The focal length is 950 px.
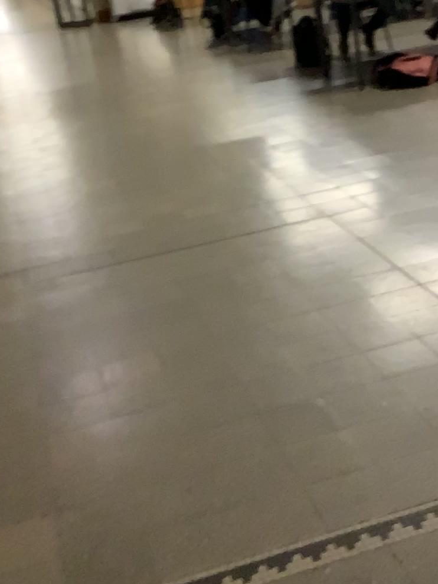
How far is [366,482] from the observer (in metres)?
2.37

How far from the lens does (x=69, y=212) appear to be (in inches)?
197

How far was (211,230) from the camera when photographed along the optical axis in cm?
442

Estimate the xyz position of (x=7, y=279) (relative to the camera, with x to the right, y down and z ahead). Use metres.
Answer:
(-0.93, -0.06, 4.23)

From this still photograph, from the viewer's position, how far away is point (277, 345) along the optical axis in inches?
126

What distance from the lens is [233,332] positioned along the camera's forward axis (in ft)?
11.0

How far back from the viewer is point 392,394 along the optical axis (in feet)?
9.06

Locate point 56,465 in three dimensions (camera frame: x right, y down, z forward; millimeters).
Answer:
(-446, 472, 2695)

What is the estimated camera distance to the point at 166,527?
2344mm

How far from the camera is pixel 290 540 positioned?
222 centimetres

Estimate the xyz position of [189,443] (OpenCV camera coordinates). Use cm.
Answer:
(-8, 42, 270)

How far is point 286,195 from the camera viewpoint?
472cm
